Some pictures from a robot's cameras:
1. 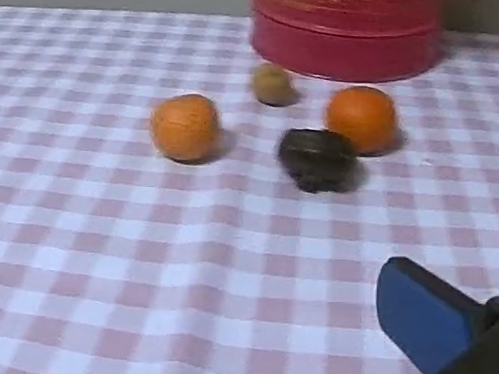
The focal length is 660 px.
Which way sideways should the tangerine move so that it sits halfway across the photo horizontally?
left
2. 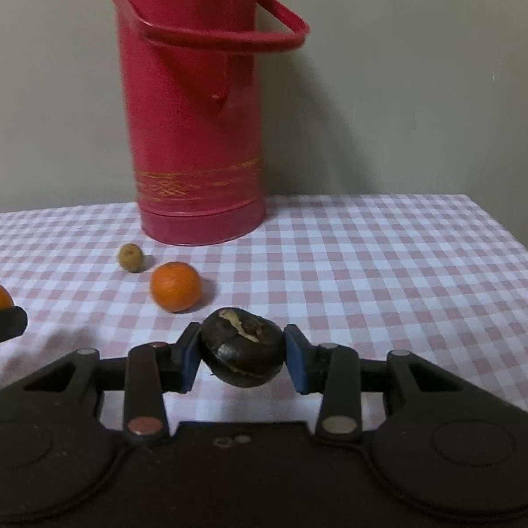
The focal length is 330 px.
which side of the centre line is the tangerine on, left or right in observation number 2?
left
